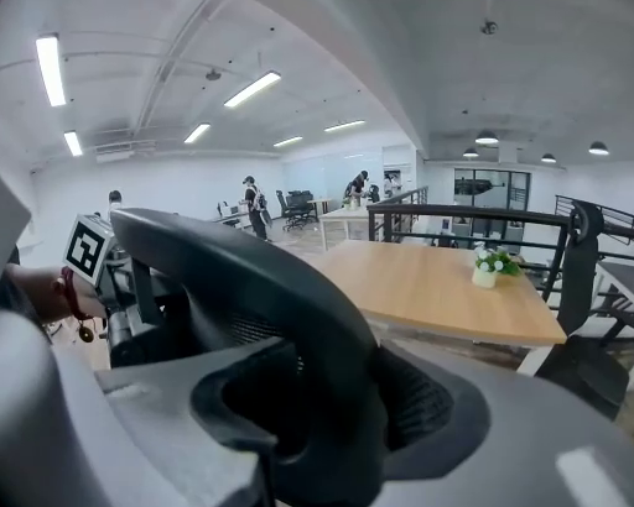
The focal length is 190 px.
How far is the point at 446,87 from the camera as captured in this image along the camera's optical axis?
2427 millimetres

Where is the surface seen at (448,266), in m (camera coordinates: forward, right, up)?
(0.865, 0.708, -0.076)

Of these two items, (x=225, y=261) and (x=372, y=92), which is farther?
(x=372, y=92)

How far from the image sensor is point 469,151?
15.741ft

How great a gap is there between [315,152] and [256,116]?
222.8 cm

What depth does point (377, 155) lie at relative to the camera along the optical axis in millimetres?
5200

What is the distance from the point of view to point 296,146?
238.93 inches

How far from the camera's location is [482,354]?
1.002 meters

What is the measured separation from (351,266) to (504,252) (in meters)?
0.865

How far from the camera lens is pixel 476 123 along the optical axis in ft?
11.844

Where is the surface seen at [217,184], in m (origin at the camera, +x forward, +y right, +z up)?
(5.596, -3.281, 2.198)

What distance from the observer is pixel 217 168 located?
5.468 metres

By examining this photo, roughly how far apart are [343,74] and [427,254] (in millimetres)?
4363

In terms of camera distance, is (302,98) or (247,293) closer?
(247,293)

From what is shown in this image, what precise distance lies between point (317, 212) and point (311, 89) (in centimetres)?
381.4

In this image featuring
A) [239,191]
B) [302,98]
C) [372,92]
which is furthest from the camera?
[239,191]

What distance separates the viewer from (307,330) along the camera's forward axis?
86 mm

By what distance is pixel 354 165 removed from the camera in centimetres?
560.5

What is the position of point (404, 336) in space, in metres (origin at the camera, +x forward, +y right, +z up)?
(1.391, 0.715, -0.709)

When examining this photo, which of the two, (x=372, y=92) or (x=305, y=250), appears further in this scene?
(x=305, y=250)

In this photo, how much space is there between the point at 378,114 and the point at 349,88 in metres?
1.399

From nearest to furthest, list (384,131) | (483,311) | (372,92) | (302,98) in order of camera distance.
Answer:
(483,311) < (372,92) < (302,98) < (384,131)

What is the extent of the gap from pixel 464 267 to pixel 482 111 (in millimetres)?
5444
